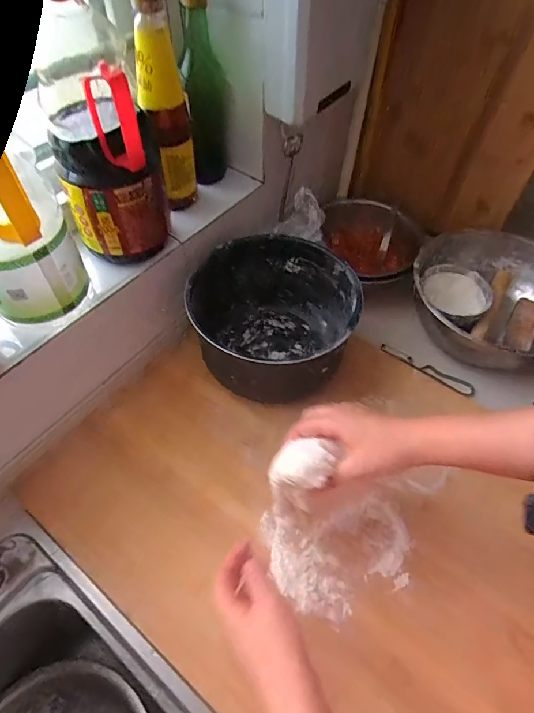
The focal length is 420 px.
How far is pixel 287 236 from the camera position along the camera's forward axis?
25.39 inches

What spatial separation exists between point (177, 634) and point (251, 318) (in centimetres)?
46.9

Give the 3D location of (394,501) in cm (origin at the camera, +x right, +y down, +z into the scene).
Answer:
(16.3, 18.6, 54.5)

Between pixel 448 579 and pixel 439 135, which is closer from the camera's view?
pixel 448 579

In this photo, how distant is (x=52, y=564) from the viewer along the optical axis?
51.6 cm

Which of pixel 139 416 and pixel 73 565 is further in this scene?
pixel 139 416

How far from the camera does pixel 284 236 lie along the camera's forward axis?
0.646m

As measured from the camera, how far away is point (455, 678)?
44.8cm

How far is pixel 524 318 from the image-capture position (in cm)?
72.5

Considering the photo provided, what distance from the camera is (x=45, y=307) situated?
0.467m

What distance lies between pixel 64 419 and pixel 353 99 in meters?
0.766

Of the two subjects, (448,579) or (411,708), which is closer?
(411,708)

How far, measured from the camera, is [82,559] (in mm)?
504

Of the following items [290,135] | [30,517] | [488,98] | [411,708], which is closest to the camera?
[411,708]

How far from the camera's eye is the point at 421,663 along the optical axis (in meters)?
0.455

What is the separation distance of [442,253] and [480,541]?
515mm

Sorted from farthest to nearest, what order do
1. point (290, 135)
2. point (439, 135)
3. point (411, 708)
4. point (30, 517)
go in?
point (439, 135)
point (290, 135)
point (30, 517)
point (411, 708)

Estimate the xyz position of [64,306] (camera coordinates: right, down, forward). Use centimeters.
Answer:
(-23.1, -5.7, 48.0)

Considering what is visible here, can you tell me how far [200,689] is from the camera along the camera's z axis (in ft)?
1.452

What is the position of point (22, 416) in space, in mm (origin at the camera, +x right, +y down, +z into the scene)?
(-423, 103, 728)

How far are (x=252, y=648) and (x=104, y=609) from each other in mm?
254

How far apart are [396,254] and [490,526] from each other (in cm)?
50.4

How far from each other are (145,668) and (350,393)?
426 millimetres
